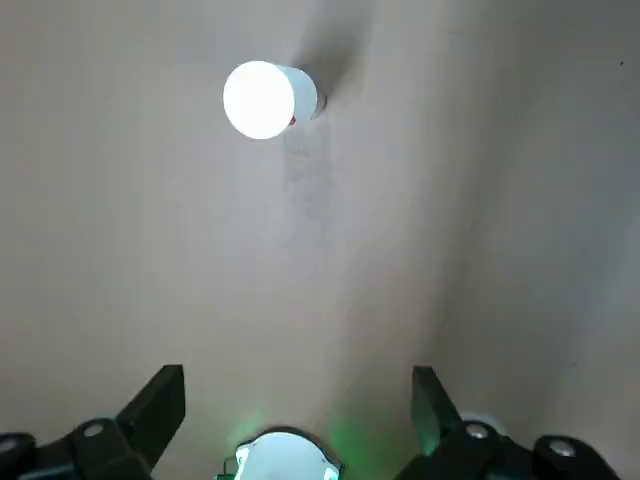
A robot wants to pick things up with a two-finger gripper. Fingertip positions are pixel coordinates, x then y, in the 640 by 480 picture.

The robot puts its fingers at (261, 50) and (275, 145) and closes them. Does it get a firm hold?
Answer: Yes

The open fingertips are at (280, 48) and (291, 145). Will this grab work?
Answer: Yes

